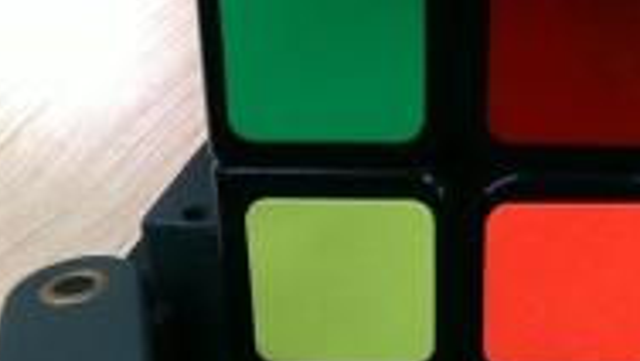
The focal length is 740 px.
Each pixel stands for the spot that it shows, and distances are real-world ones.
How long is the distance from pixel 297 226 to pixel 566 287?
0.083 ft

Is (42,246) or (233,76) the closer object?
(233,76)

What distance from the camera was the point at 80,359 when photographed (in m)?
0.068

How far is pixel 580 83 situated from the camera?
0.060 metres

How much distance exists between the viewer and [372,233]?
0.068 m

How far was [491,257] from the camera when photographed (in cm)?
6.6

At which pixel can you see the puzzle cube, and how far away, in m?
(577, 236), 0.064 m

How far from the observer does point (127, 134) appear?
0.217 m

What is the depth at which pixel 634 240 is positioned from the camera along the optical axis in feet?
0.207

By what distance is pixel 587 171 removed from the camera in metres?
0.062

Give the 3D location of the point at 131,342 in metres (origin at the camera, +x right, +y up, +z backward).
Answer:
(-0.016, -0.014, -0.069)

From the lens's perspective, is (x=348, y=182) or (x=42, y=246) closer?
(x=348, y=182)

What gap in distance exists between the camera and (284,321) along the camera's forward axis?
0.072 meters

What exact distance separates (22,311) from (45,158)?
15.1 centimetres

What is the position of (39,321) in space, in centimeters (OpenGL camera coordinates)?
(-2.5, -1.3, -7.3)

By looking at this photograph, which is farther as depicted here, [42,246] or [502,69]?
[42,246]
